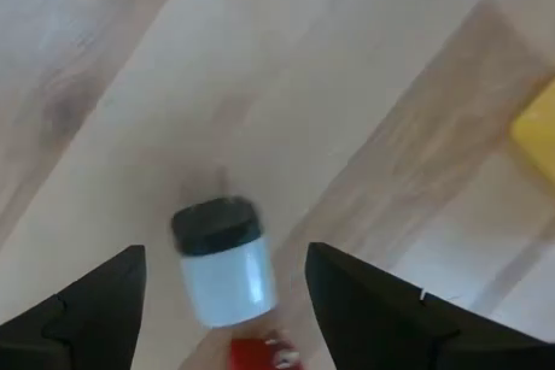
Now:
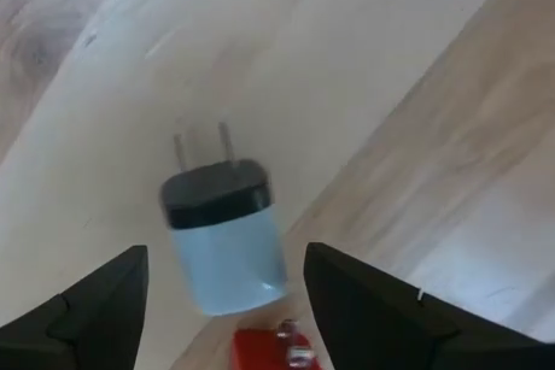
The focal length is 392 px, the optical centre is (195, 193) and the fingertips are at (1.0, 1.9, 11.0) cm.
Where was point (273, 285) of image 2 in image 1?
[261, 301]
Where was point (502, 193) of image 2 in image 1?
[445, 219]
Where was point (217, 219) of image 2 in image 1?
[219, 247]
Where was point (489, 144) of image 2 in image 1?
[432, 179]
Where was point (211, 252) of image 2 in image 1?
[213, 274]
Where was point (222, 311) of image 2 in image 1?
[219, 323]
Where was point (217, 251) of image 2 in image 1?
[217, 273]
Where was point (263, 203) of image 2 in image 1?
[256, 233]
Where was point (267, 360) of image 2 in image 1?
[257, 364]
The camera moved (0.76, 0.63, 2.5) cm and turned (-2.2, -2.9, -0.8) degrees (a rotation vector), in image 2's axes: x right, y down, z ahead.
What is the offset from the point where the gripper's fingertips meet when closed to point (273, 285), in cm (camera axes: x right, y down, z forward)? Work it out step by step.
Same point in image 1: (261, 301)
Lens distortion: small
Without the rotation = (261, 301) rotated by (2.2, 2.9, 0.8) degrees = (279, 287)
Disparity in x = 279 − 273 = 6 px, too small to triangulate
Depth by eye ≈ 10.5 cm
Right of the camera = (x − centre x) × depth / focal length = (273 − 195) × 10.5 / 392 = 2.1 cm
Down from the camera = (y − centre y) × depth / focal length = (285 − 193) × 10.5 / 392 = 2.5 cm
Offset = (right, down, depth) − fingertips = (2.1, 2.5, 10.5) − (1.0, 1.9, 11.0) = (1.1, 0.6, -0.5) cm
Between the fingers? yes
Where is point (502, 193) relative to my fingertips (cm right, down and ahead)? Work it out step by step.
Same point in image 1: (445, 219)
Lens distortion: small
Without the rotation = (445, 219) rotated by (2.2, 2.9, 0.8) degrees = (473, 208)
Disparity in x = 473 − 502 = -29 px
Pixels from centre = 473 − 195 = 278 px
Depth = (focal length × move right − pixels from centre × move ahead) / disparity = (392 × 0.76 − 278 × 2.5) / (-29) = (297.92 − 695) / (-29) = -397.08 / (-29) = 13.7 cm
Right of the camera ≈ 10.9 cm
Down from the camera ≈ 0.0 cm
Offset = (right, down, depth) − fingertips = (10.9, 0.0, 13.7) − (1.0, 1.9, 11.0) = (9.9, -1.9, 2.7) cm
Between the fingers? no
